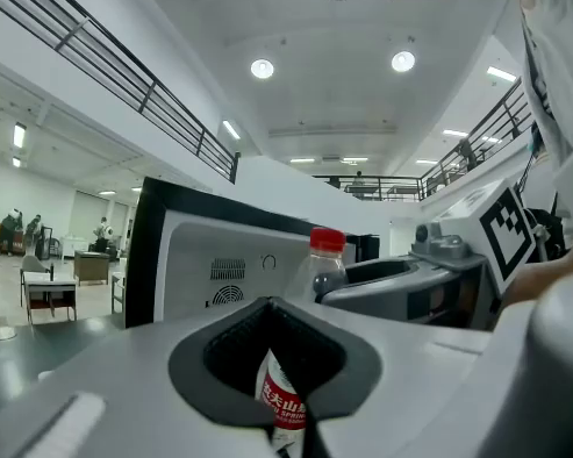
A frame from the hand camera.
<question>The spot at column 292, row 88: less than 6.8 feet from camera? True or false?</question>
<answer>False.</answer>
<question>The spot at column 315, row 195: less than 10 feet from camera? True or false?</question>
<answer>False.</answer>
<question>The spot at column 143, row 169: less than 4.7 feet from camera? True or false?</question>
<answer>False.</answer>
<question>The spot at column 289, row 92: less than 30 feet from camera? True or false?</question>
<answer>True.</answer>
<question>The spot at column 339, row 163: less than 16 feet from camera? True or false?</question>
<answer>False.</answer>
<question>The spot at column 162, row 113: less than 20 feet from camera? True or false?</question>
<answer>True.</answer>
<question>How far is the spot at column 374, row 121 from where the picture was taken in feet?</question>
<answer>17.9</answer>
